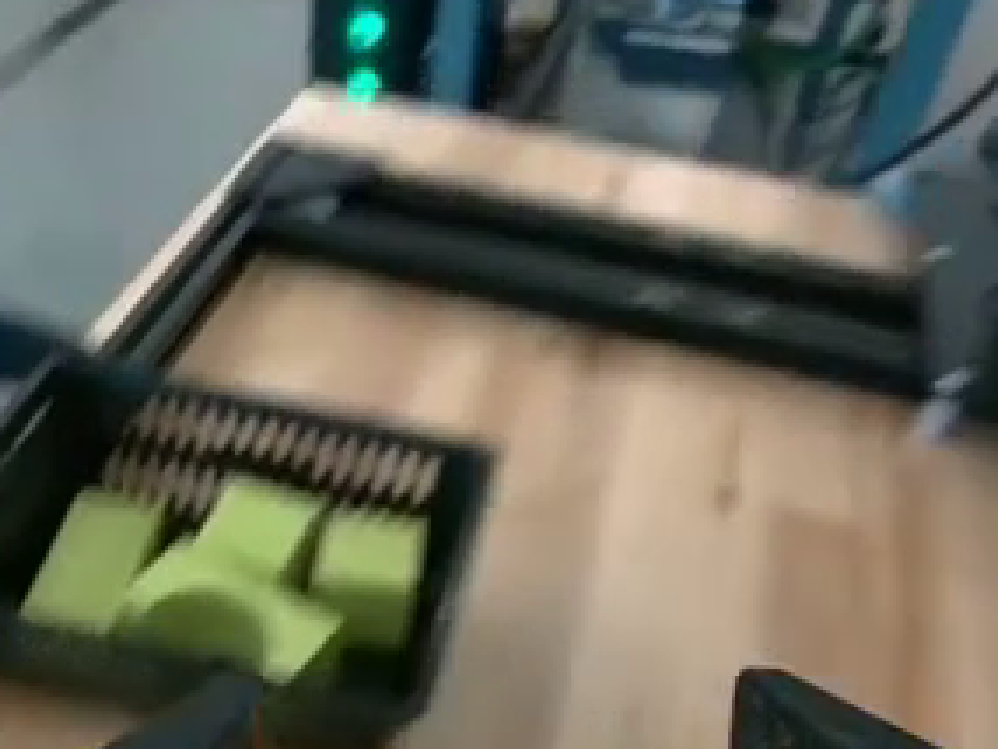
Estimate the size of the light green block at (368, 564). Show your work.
Real size ≈ 4.2 cm
Opposite edges: (353, 643), (378, 516)
Size in pixels = sqrt((378 - 353)^2 + (643 - 516)^2) = 129 px
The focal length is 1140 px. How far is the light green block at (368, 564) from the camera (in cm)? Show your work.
Distance from the camera = focal length * real size / size in pixels = 1140 * 4.2 / 129 = 37.1 cm
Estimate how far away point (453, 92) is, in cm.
156.6
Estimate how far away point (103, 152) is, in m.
2.404
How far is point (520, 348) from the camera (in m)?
0.497
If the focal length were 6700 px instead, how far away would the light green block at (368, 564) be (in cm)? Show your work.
Distance from the camera = focal length * real size / size in pixels = 6700 * 4.2 / 129 = 218.1 cm
